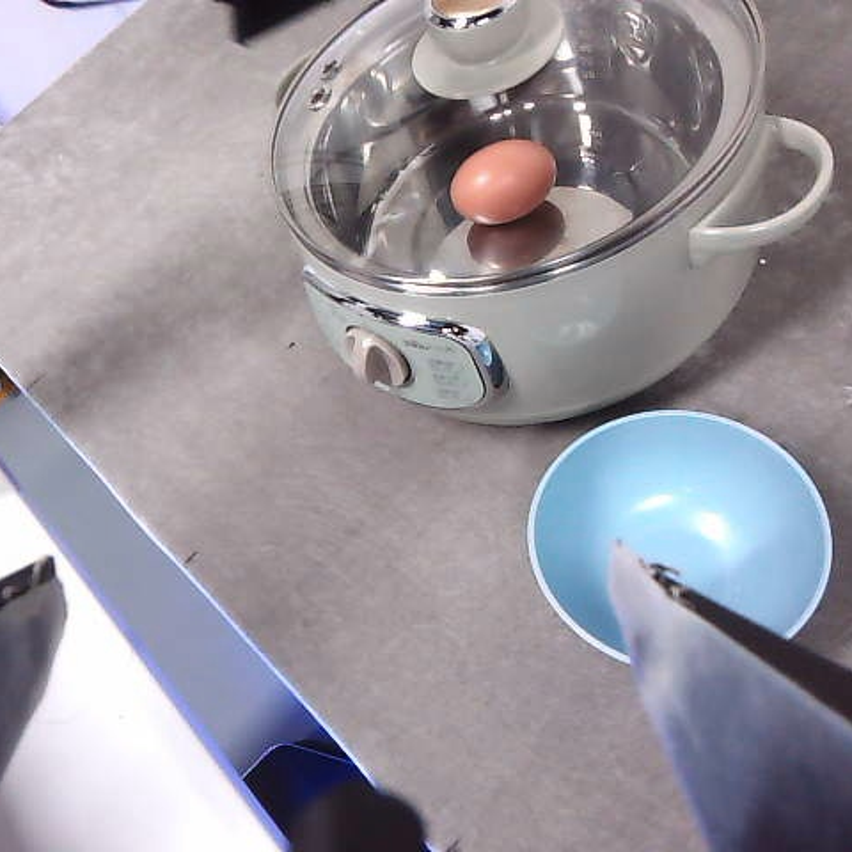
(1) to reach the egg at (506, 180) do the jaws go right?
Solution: Yes.
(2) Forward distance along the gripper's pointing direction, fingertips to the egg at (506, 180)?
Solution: Roughly 12.7in.
